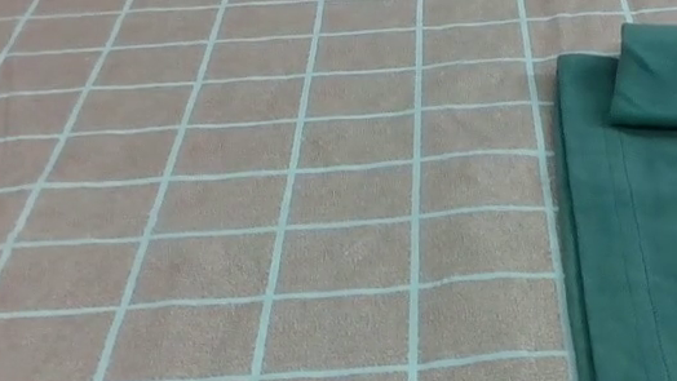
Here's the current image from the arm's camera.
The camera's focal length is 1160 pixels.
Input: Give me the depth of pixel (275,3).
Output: 58.6 centimeters.
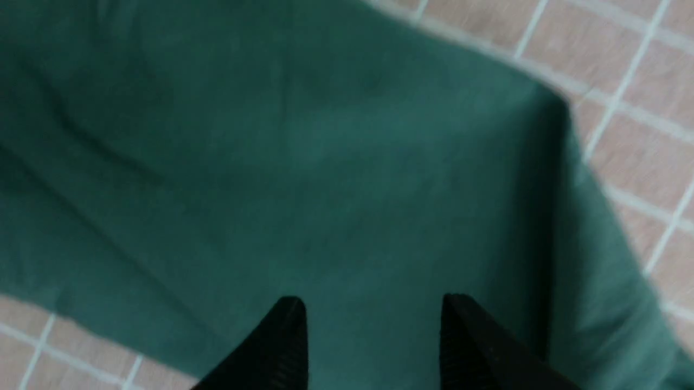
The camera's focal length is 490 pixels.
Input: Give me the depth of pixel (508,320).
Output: 22.5 centimeters.
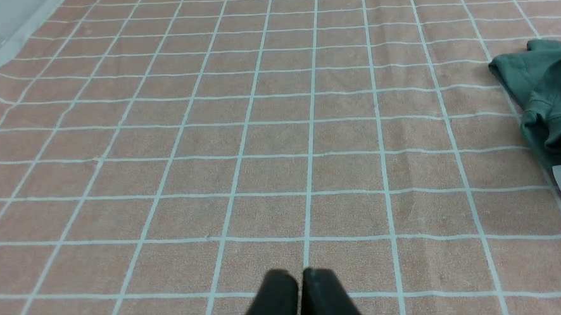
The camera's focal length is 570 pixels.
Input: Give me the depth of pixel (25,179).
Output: 38.4 centimeters.
